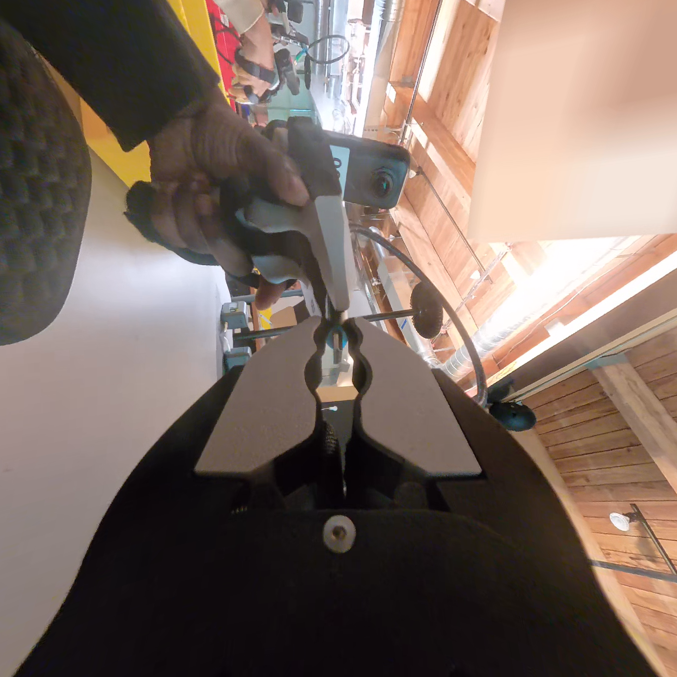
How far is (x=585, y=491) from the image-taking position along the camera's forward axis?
268.2cm

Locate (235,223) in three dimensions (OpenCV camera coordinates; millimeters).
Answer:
(-58, -65, 160)

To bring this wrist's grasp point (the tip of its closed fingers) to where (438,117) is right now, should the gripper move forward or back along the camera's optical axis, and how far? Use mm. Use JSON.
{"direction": "forward", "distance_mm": 3820}

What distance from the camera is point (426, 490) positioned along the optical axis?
0.205 feet

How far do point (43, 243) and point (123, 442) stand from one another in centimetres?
16.1

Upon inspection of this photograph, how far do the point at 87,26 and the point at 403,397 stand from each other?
20.6cm

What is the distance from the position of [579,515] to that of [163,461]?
395.5cm

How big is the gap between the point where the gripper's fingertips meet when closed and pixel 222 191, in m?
0.099

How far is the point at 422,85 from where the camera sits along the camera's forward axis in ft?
13.728

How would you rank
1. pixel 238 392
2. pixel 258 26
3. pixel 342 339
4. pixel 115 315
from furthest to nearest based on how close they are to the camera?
1. pixel 258 26
2. pixel 115 315
3. pixel 342 339
4. pixel 238 392

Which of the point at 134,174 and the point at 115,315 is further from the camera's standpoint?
the point at 134,174

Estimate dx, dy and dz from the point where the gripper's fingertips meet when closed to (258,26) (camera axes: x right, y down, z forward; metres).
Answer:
(-0.156, -0.599, 0.409)

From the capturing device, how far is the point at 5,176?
0.441 feet

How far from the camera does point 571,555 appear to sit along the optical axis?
0.051 meters

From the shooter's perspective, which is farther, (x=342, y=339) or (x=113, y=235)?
(x=113, y=235)

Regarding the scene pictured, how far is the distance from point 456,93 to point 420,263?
2.096 meters

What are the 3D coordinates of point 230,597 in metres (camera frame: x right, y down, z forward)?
(-0.016, 0.039, 0.043)

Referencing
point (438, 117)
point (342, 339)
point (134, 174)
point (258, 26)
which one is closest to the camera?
point (342, 339)

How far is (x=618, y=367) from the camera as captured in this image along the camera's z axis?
2.164 meters

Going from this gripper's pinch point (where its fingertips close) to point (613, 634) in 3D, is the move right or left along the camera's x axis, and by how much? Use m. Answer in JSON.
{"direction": "right", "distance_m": 0.042}

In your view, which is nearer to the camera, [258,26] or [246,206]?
[246,206]

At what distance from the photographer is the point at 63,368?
18.1 centimetres

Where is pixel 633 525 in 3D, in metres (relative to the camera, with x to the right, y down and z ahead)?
(2.428, 1.539, 2.341)

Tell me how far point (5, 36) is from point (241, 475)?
24.4cm

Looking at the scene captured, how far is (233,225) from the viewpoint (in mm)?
160

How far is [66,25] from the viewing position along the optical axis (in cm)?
12.3

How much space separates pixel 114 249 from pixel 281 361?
0.262 metres
